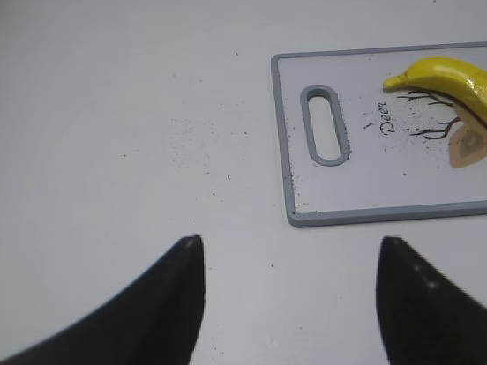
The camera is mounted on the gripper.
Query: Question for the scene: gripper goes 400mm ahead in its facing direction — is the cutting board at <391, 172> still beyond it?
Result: No
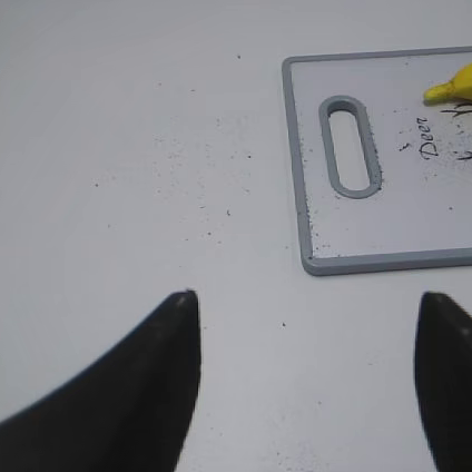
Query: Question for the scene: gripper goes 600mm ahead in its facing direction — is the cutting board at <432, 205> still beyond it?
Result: No
